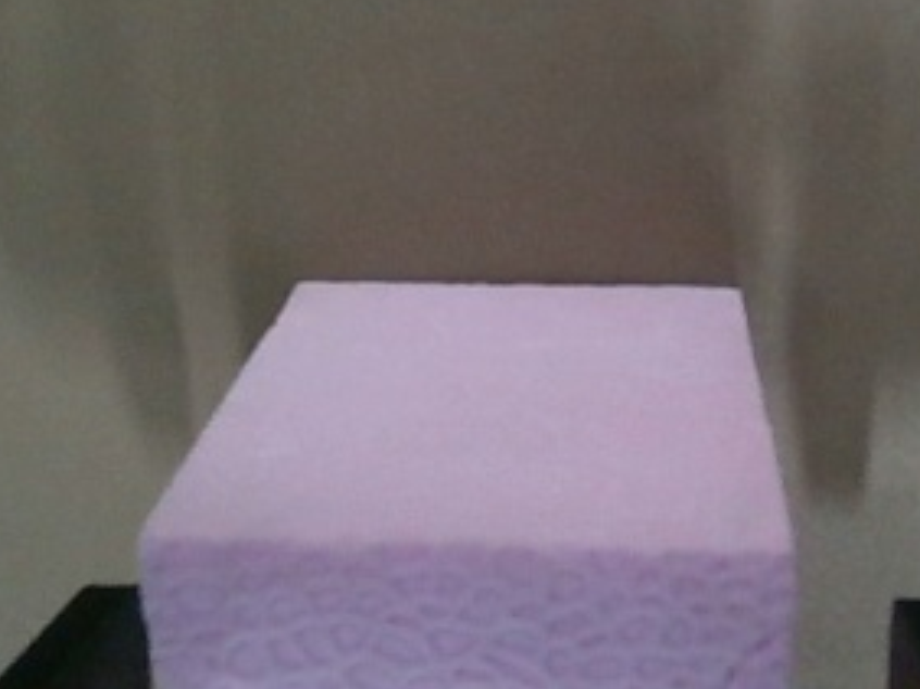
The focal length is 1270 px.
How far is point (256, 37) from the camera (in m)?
0.17
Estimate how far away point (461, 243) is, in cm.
17.2
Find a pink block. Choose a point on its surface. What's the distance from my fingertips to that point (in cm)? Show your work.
Where the fingertips would meet: pixel (521, 662), depth ≈ 16.4 cm
Pink block: pixel (471, 553), depth ≈ 10.8 cm
Forward = object depth − fingertip depth = 10.8 − 16.4 = -5.6 cm
Right of the fingertips ≈ -0.1 cm
Down from the fingertips ≈ -3.1 cm
Total distance = √(forward² + right² + down²) = √((-5.6)² + (-0.1)² + (-3.1)²) = 6.4 cm
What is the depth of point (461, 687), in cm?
11.1
